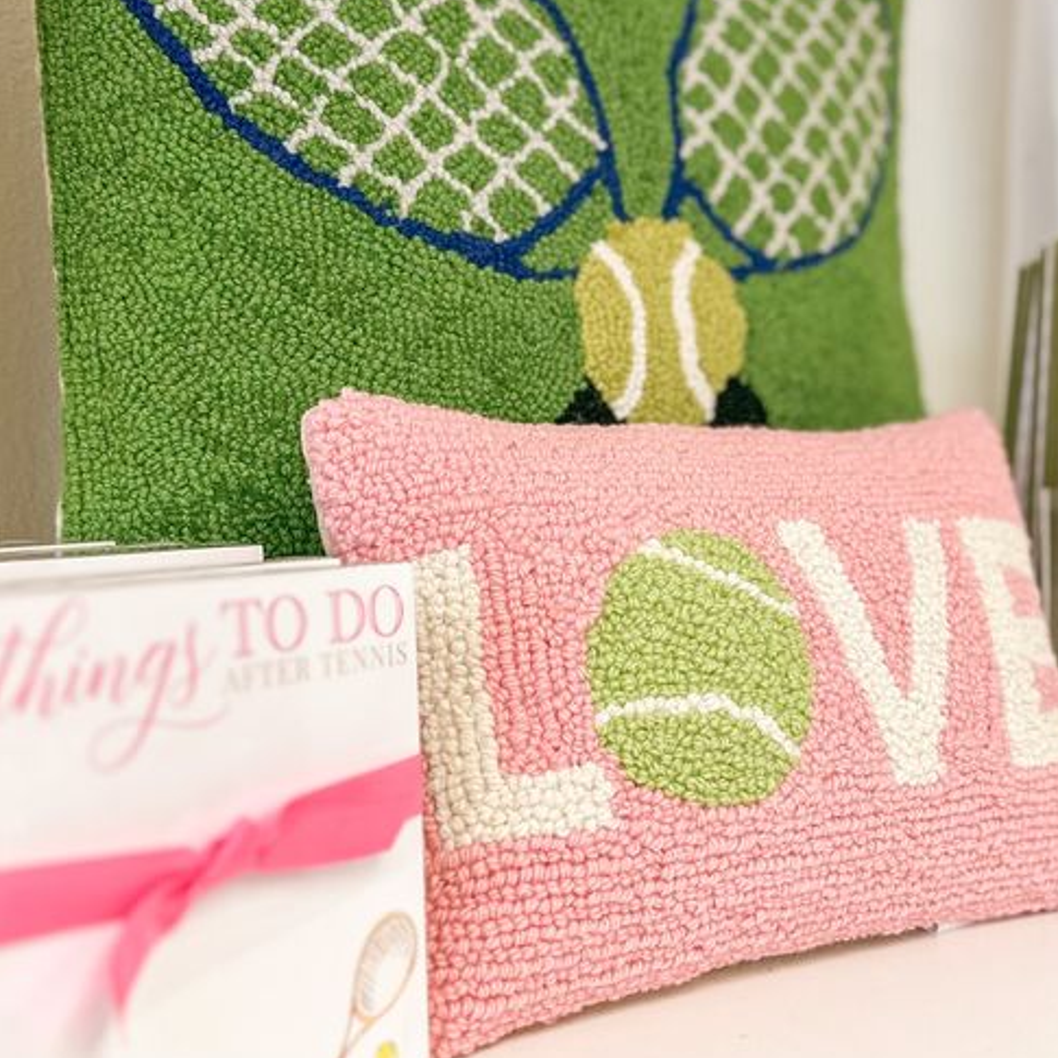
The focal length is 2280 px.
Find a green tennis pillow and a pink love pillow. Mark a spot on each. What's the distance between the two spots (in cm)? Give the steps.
Green tennis pillow: pixel (426, 138), depth: about 94.2 cm
Pink love pillow: pixel (710, 694), depth: about 85.2 cm
Gap across the image: about 24.9 cm
Depth gap = 94.2 - 85.2 = 9.0 cm
Distance = sqrt(gap across the image^2 + depth gap^2) = sqrt(24.9^2 + 9.0^2) = 26.5 cm
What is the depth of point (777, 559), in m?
0.890
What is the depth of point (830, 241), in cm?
109.0
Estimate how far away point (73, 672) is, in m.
0.677
